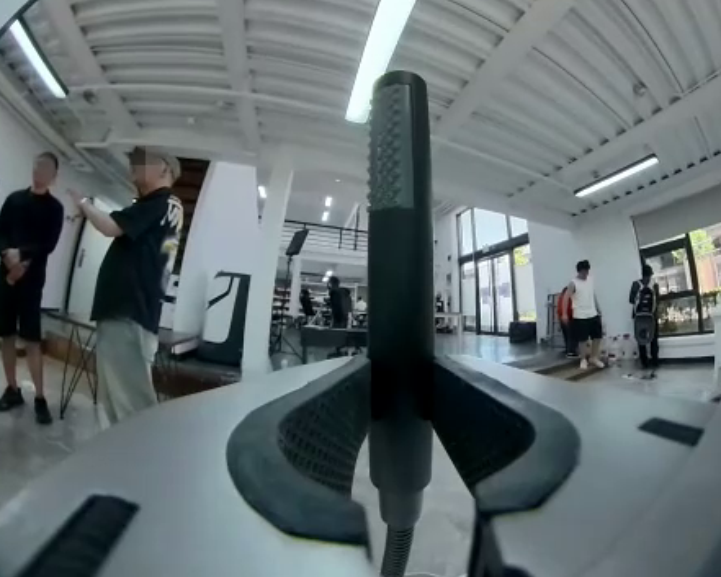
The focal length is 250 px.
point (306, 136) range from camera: 8 ft
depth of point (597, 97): 4 ft
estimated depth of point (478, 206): 11 ft
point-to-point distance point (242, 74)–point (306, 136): 3 ft
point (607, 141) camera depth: 5 ft
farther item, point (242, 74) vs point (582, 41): point (242, 74)
